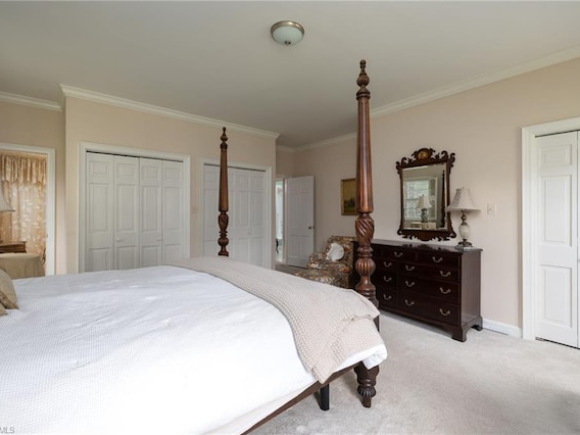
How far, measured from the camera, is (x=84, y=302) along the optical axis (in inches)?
61.8

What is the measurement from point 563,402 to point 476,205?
1.86 metres

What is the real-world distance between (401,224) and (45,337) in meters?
3.62

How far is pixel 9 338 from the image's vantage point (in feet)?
3.61

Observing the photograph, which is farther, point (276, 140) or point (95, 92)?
point (276, 140)

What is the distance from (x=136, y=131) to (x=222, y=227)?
75.6 inches

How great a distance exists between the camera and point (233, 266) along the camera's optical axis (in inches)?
92.4

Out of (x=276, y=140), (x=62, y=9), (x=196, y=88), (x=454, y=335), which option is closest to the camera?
(x=62, y=9)

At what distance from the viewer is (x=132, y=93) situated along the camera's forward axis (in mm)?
3556

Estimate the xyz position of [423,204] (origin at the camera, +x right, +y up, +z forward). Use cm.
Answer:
(162, 16, 355)

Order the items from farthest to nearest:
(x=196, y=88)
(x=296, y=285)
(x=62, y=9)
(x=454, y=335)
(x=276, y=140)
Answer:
(x=276, y=140) → (x=196, y=88) → (x=454, y=335) → (x=62, y=9) → (x=296, y=285)

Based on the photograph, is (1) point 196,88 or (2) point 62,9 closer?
(2) point 62,9

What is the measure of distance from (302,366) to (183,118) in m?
3.90

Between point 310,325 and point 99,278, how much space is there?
1.64 meters

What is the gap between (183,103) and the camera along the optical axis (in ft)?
12.7

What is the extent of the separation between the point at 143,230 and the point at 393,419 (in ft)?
11.8

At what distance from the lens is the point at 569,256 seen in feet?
8.66

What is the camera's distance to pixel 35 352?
3.27 ft

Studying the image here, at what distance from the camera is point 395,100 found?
3719 millimetres

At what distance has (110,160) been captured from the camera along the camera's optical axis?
377 cm

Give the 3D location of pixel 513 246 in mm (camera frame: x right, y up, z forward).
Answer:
(2246, -293, 2915)

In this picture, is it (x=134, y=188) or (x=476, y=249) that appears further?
(x=134, y=188)

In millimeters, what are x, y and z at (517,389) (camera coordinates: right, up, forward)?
(1568, -1186, 1998)
